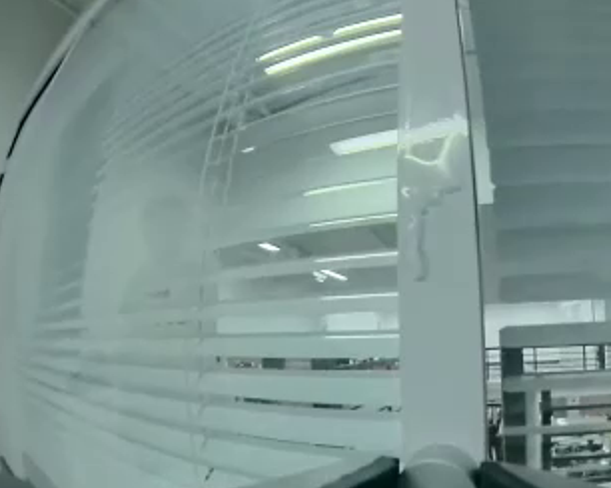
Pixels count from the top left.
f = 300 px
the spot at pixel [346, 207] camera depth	0.178 m
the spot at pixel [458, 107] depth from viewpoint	0.121 m
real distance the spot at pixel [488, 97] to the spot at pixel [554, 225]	0.083 m
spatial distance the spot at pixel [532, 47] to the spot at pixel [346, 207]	0.148 m
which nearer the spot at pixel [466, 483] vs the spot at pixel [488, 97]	the spot at pixel [466, 483]
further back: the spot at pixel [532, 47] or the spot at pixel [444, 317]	the spot at pixel [532, 47]
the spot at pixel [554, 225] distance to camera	0.107 m
